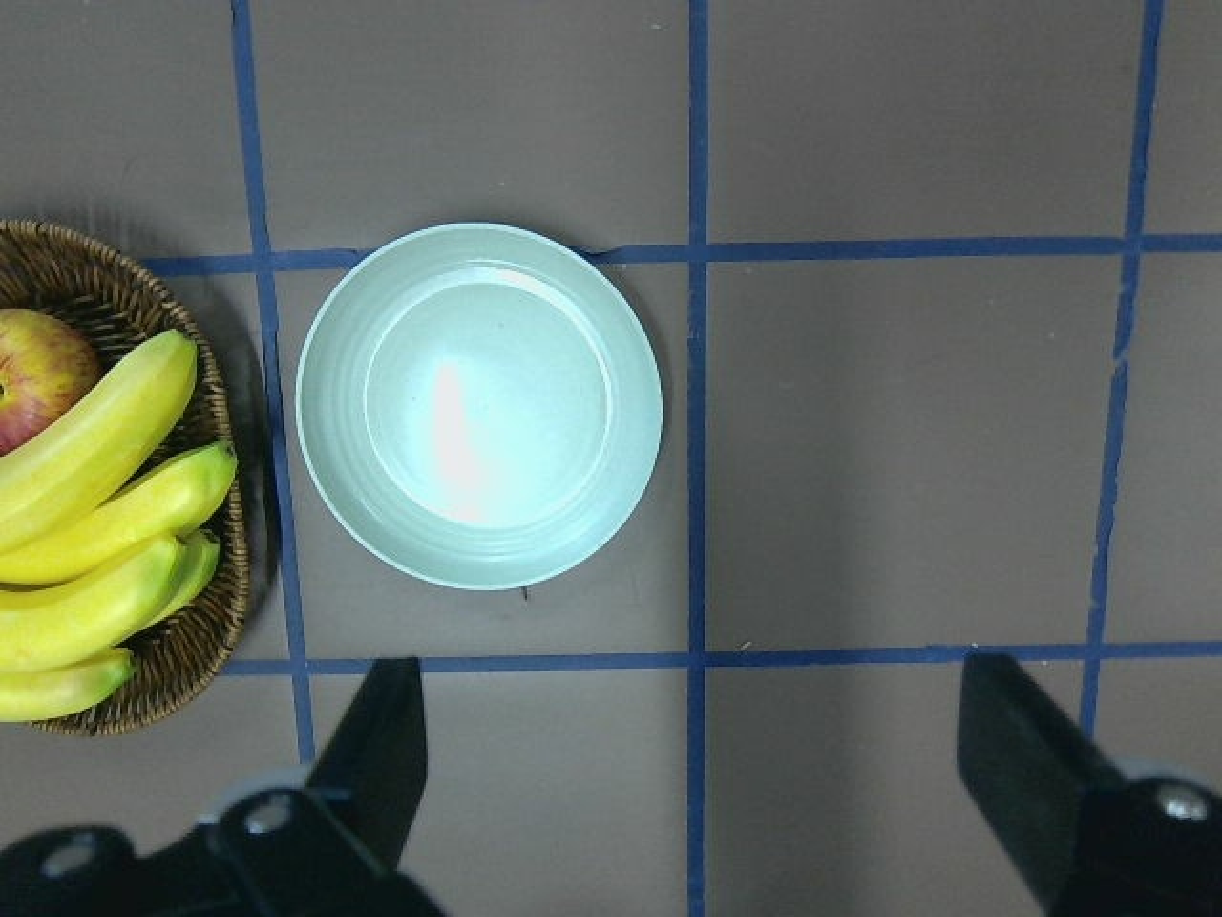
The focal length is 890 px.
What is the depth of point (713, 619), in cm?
53.0
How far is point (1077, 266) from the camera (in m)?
0.490
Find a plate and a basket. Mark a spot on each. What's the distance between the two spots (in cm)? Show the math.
Plate: pixel (480, 405), depth ≈ 49.4 cm
Basket: pixel (212, 633), depth ≈ 49.5 cm
Offset in the image plane ≈ 19.5 cm
Depth offset = 49.5 − 49.4 = 0.1 cm
Straight-line distance = √(offset in the image plane² + depth offset²) = √(19.5² + 0.1²) = 19.5 cm
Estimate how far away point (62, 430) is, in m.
0.425
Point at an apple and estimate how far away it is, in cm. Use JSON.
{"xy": [35, 373], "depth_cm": 42.9}
